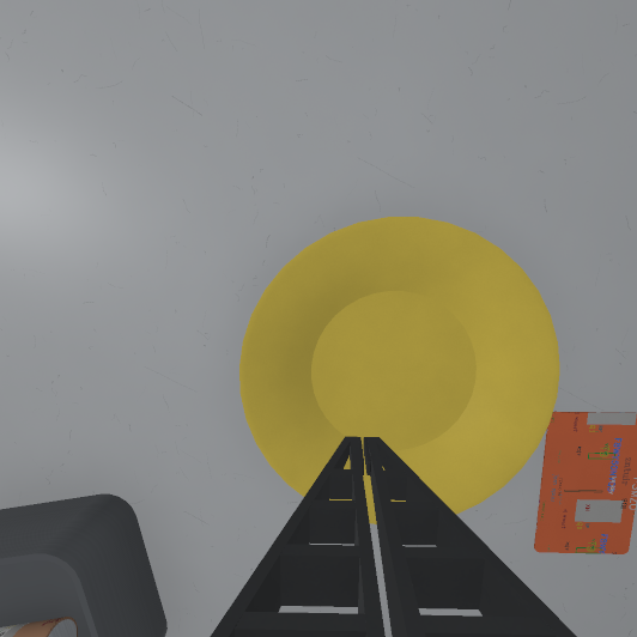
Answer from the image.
Sideways, where's the plate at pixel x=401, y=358 compared to the fingertips, in cm? -> Compared with the fingertips, the plate sits off to the side by 2.5cm to the right.
can u tell if the card is left or right of gripper -> Compared with the jaws, the card is off to the right.
Tell me how to nudge the arm so it's aiming right at pixel x=66, y=308. [cm] -> You point straight at pixel x=66, y=308 after moving 15.4cm to the left and 3.9cm up.
How far left or right should I steer the arm to line up with pixel x=162, y=565, in cm? -> I need to move sideways to line up with pixel x=162, y=565, and the move is 11.5cm to the left.
Tell me the end-effector-frame translation to pixel x=270, y=105. [cm] -> In gripper coordinates, the offset from the fingertips to pixel x=270, y=105 is 4.2cm to the left, 13.8cm up and 7.4cm forward.
wrist view, fingers at the plate, up or down? -> In the wrist camera image, pointing straight at the plate requires the gripper to move up.
Does the robot need to move its hand up or down, as its camera sees things, to point at the card? -> In my own camera frame, to point at the card I have to go down.
